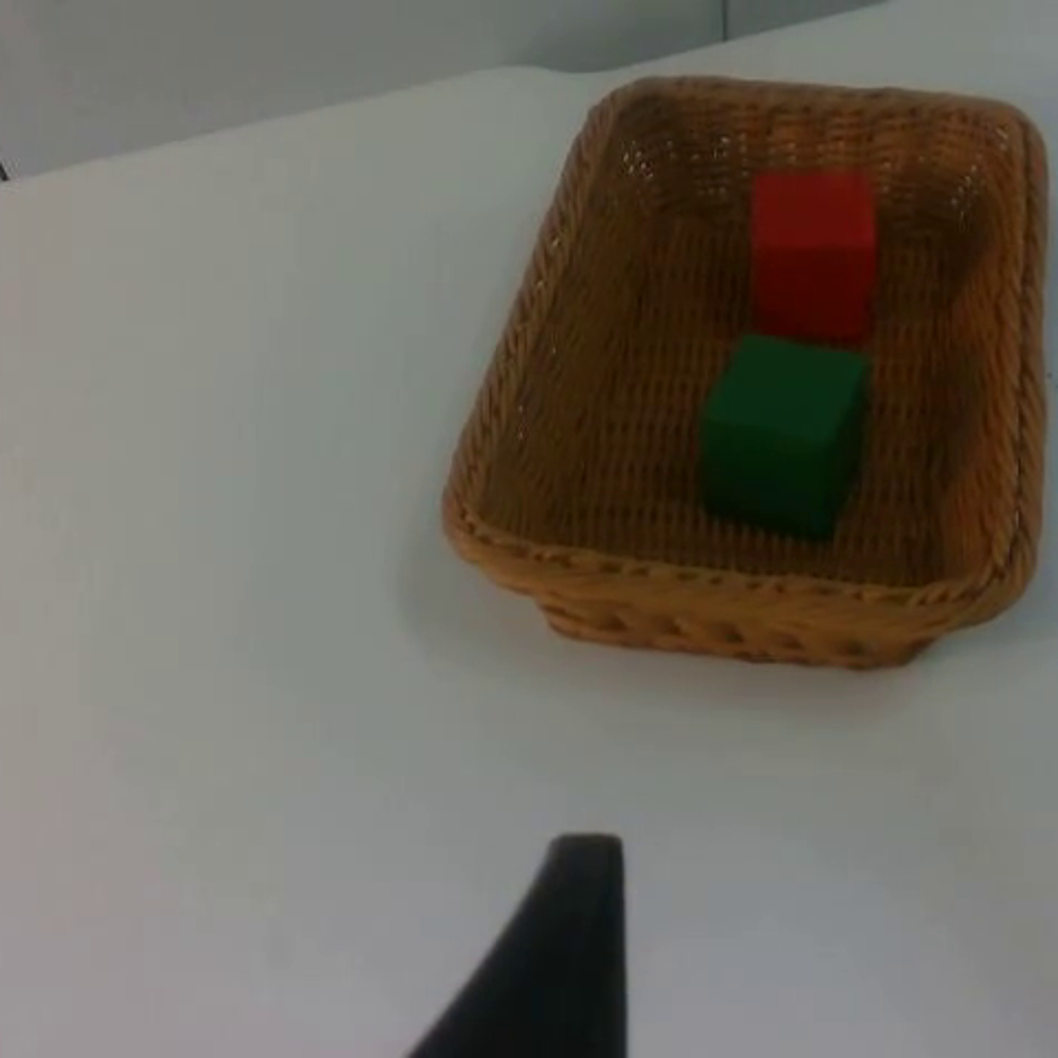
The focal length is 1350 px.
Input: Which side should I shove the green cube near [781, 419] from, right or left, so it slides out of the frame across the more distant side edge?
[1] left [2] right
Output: 2
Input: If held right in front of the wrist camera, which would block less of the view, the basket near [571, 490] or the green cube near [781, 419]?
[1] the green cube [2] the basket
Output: 1
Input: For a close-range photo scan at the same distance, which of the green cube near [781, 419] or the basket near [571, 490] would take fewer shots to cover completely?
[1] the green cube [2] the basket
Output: 1
